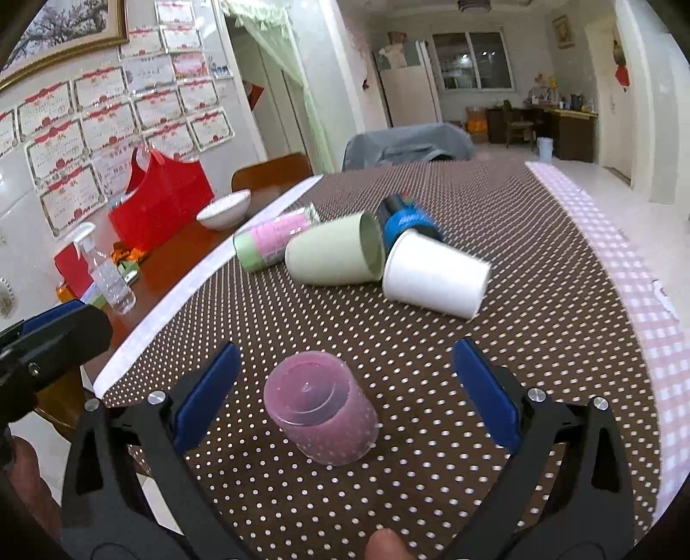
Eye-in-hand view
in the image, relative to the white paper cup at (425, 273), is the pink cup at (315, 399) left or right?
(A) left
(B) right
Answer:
A
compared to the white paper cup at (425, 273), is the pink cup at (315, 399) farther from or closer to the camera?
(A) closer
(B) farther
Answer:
A
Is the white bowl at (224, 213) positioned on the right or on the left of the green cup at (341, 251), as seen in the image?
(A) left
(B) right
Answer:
A
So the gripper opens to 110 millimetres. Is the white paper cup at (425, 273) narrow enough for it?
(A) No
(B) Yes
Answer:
B
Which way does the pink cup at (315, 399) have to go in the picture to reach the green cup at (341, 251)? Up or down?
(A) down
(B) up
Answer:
B
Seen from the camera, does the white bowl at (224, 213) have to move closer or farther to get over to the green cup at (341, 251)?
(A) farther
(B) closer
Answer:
B
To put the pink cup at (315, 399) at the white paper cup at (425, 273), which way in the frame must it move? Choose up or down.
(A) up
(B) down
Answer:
A
